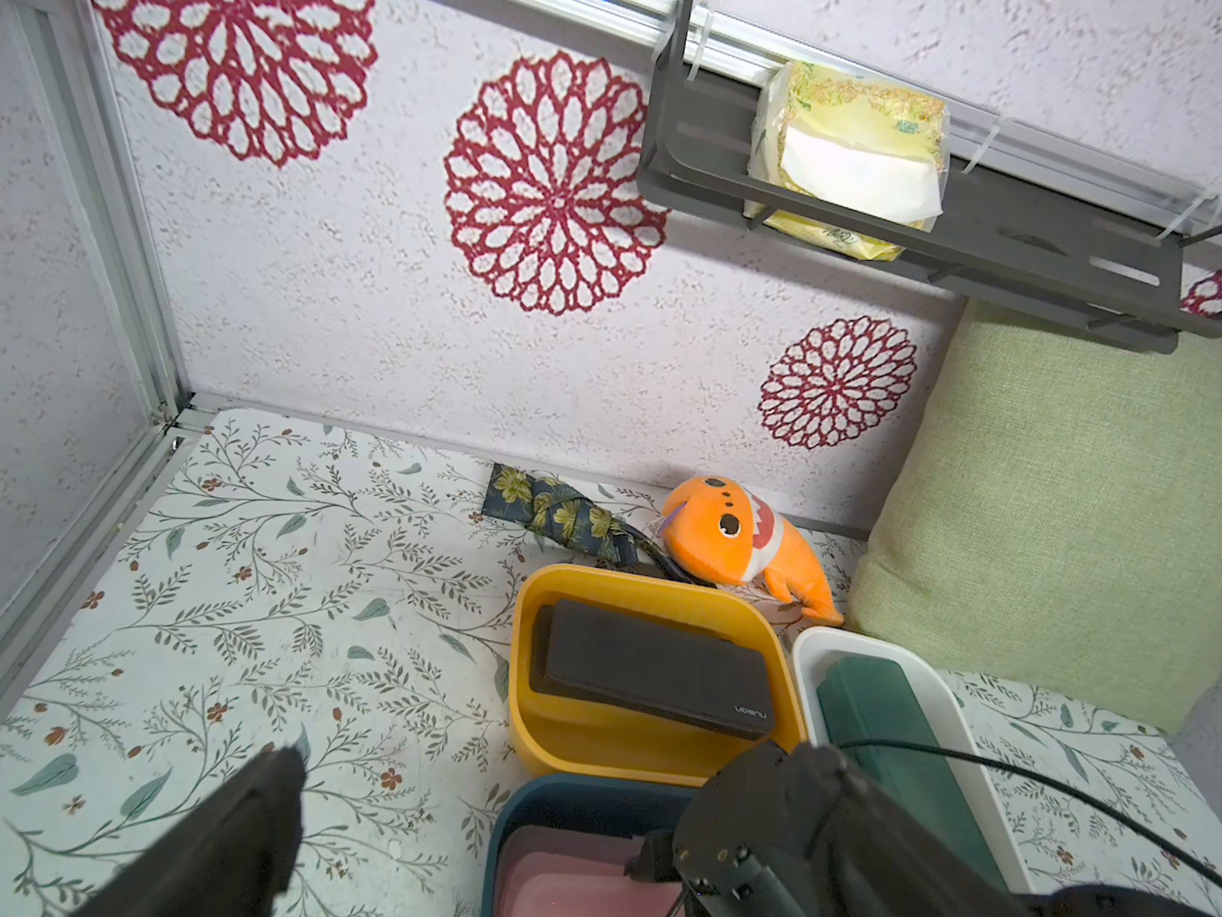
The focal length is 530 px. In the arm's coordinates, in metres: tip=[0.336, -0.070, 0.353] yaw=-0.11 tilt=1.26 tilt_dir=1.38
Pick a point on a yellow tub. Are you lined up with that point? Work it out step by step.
Yellow tub: at (598, 732)
Spot straight below the gripper: below the image
Offset right in the image ~ 0.118 m
Offset up in the image ~ 0.139 m
Image right, in the arm's axes = (cos(yaw), sin(yaw)) = (cos(-0.11), sin(-0.11)) = (0.994, -0.110)
Image up, in the arm's axes = (-sin(yaw), cos(yaw)) = (0.110, 0.994)
Move = offset right * image right + offset up * image up = 0.118 * (0.994, -0.110) + 0.139 * (0.110, 0.994) = (0.133, 0.125) m
New position = tip + move = (0.336, -0.070) + (0.133, 0.125) = (0.469, 0.055) m
Distance to move = sqrt(0.133**2 + 0.125**2) = 0.183 m
Lined up (within 0.02 m)? 0.183 >= 0.02, so no
